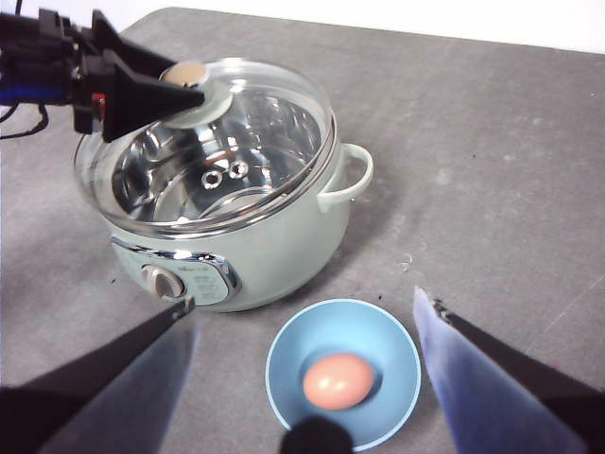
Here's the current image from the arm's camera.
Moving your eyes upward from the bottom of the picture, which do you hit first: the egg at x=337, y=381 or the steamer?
the egg
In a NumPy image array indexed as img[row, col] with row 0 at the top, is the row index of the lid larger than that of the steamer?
no
